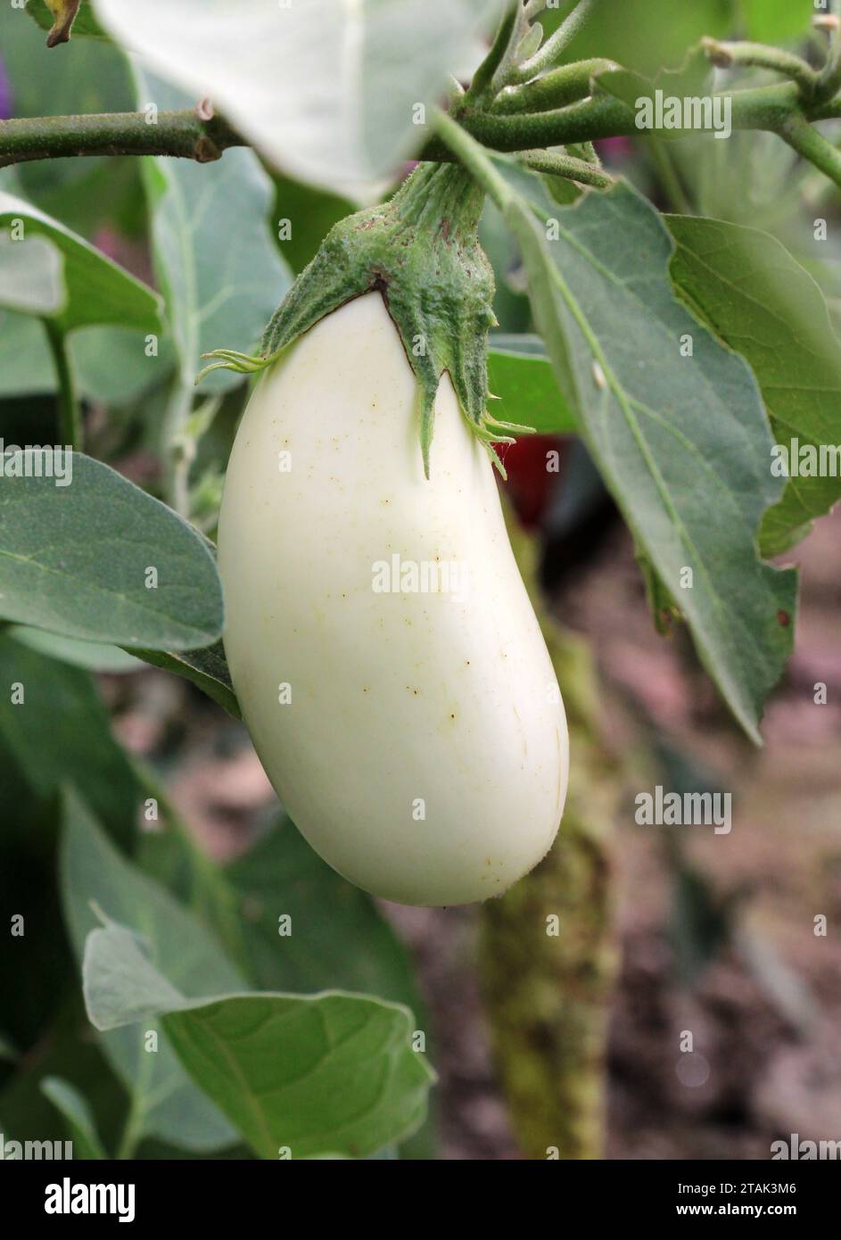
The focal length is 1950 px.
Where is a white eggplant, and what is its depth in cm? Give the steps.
Pixel: (387, 624)
Edge pixels: (313, 326), (457, 902)
Apparent size = sqrt((457 - 313)**2 + (902 - 326)**2) = 594 px
Real size ~ 13.0 cm
Distance = focal length * real size / apparent size = 1950 * 13.0 / 594 = 42.7 cm
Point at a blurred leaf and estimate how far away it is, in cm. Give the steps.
Pixel: (665, 422)
Edge pixels: (511, 164), (754, 739)
Apparent size = sqrt((754 - 511)**2 + (739 - 164)**2) = 624 px
Real size ~ 13.0 cm
Distance = focal length * real size / apparent size = 1950 * 13.0 / 624 = 40.6 cm
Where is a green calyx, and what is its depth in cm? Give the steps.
Pixel: (409, 288)
Edge pixels: (352, 216), (511, 442)
Apparent size = sqrt((511 - 352)**2 + (442 - 216)**2) = 276 px
Real size ~ 6.2 cm
Distance = focal length * real size / apparent size = 1950 * 6.2 / 276 = 43.8 cm
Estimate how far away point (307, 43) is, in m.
0.321
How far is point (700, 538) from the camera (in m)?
0.400
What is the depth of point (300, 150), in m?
0.295
